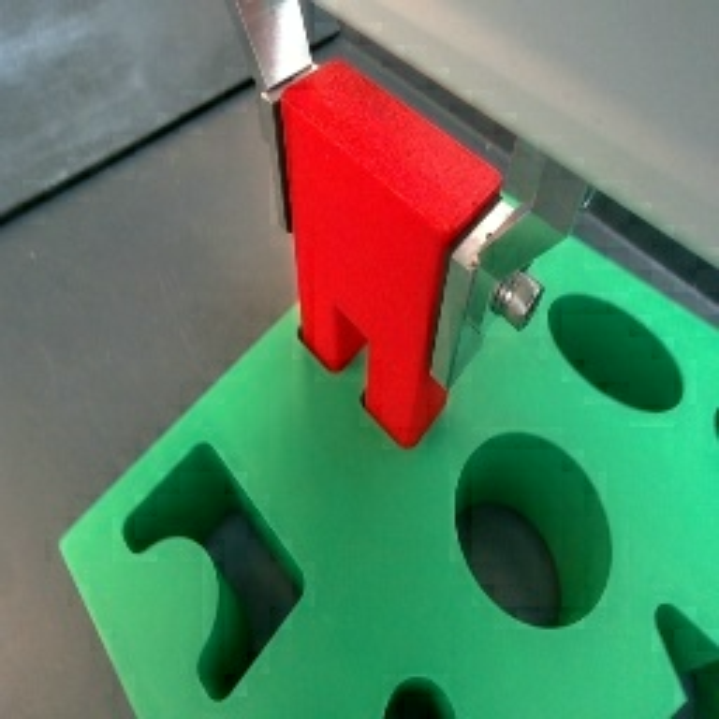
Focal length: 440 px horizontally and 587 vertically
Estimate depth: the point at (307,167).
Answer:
~12.9 centimetres
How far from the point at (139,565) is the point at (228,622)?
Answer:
~3.4 centimetres
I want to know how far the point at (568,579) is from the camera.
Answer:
~17.8 centimetres
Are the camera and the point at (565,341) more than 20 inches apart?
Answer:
nope
